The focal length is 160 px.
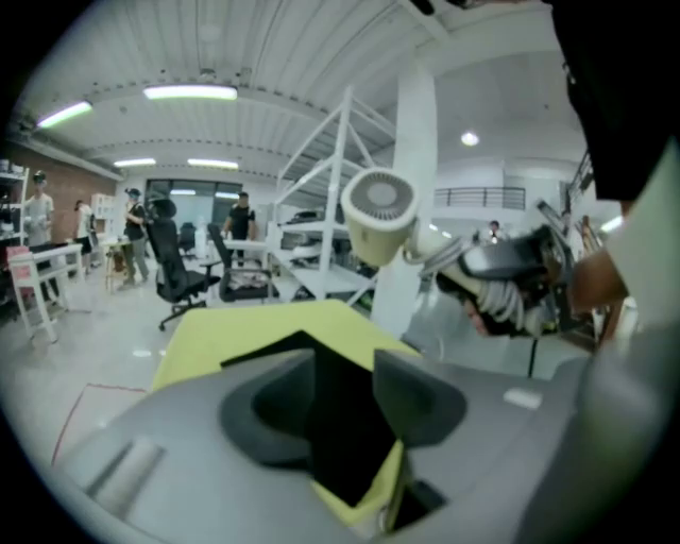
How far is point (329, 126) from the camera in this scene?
104.4 centimetres

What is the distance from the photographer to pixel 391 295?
42.91 inches

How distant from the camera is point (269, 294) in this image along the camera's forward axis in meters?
1.26

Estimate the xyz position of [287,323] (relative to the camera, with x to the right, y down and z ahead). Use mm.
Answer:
(-174, 167, 497)

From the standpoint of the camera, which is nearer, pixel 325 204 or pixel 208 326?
pixel 208 326

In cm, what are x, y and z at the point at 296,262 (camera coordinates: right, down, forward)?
(-41.9, -9.1, 150.0)

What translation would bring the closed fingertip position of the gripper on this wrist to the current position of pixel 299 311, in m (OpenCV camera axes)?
(-0.165, 0.096, 0.476)

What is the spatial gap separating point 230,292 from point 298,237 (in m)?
4.32

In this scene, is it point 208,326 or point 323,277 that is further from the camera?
point 323,277

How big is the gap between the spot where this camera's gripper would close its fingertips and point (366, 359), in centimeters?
33.1

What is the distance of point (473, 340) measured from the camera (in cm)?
108.0

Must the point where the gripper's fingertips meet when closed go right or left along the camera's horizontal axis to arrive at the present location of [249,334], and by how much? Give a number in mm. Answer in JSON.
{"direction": "left", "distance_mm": 270}

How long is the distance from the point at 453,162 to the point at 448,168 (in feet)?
1.14

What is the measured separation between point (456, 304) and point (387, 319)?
160.6 centimetres

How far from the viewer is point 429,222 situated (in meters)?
1.03

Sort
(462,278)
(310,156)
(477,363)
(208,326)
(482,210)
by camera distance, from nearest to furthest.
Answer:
(462,278)
(208,326)
(477,363)
(310,156)
(482,210)

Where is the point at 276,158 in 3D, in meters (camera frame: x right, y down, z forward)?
(-1.616, -2.879, 3.400)

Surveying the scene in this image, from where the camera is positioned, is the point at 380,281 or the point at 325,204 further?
the point at 325,204

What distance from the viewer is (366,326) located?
543 mm

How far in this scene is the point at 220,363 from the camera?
27.6 centimetres

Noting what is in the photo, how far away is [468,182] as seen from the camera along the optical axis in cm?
497.2

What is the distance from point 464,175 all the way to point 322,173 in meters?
7.27

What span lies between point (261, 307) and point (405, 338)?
1.05m

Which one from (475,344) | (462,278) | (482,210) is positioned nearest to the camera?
(462,278)

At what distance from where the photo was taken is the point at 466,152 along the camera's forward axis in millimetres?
4528

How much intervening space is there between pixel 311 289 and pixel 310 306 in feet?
1.51

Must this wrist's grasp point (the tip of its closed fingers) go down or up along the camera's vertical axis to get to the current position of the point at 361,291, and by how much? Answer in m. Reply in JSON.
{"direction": "down", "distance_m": 0.092}
